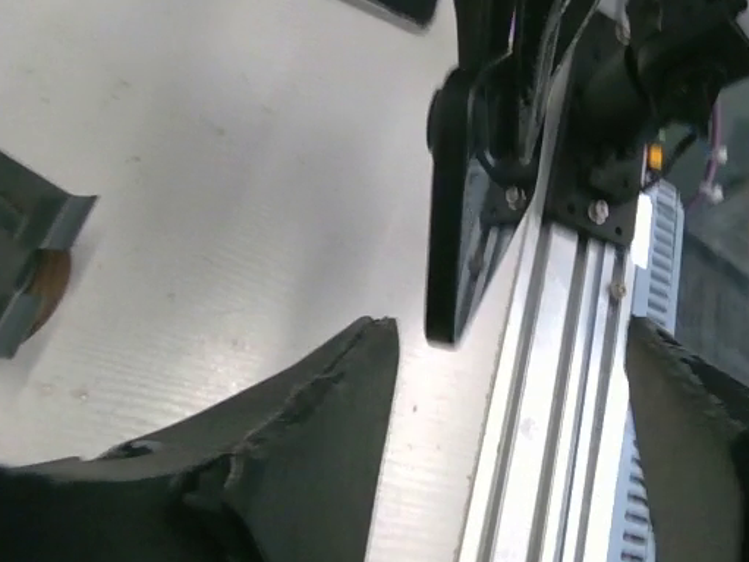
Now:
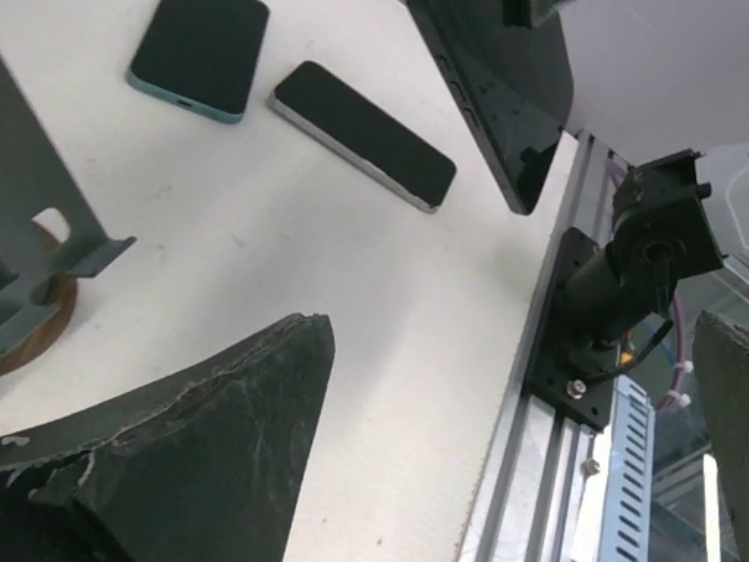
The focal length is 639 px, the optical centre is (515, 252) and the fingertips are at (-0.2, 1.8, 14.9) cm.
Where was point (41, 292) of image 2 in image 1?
[25, 273]
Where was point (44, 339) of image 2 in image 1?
[50, 303]
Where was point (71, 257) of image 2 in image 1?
[37, 230]
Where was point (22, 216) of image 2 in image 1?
out of view
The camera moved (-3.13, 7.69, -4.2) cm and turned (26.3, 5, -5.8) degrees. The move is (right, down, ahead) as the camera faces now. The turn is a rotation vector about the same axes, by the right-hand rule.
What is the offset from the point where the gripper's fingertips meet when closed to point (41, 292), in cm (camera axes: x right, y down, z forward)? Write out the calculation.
Same point in image 1: (25, 273)
Lens distortion: small
With the camera's turn undone = (25, 273) rotated by (-26.3, -5, 5.8) degrees = (-153, 542)
Parallax in y = 542 - 292 = 250 px
Pixels from centre = 542 - 252 = 290 px
Depth = (focal length * move down - pixels from centre * move ahead) / parallax = (639 * 7.69 - 290 * (-4.2)) / 250 = (4913.91 - (-1218)) / 250 = 6131.91 / 250 = 24.5 cm
Right of the camera ≈ -18.5 cm
Down from the camera ≈ 1.6 cm
From the fingertips = (right, down, depth) - fingertips = (-18.5, 1.6, 24.5) - (-0.2, 1.8, 14.9) = (-18.3, -0.2, 9.6) cm
If I closed now, would that point be between the fingertips? no
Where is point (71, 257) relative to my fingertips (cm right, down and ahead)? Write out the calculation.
Same point in image 1: (37, 230)
Lens distortion: small
With the camera's turn undone = (37, 230) rotated by (-26.3, -5, 5.8) degrees = (-111, 488)
Parallax in y = 488 - 257 = 231 px
Pixels from centre = 488 - 252 = 236 px
Depth = (focal length * move down - pixels from centre * move ahead) / parallax = (639 * 7.69 - 236 * (-4.2)) / 231 = (4913.91 - (-991.2)) / 231 = 5905.11 / 231 = 25.6 cm
Right of the camera ≈ -18.1 cm
Down from the camera ≈ 0.2 cm
From the fingertips = (right, down, depth) - fingertips = (-18.1, 0.2, 25.6) - (-0.2, 1.8, 14.9) = (-17.9, -1.6, 10.7) cm
If I closed now, would that point be between the fingertips? no
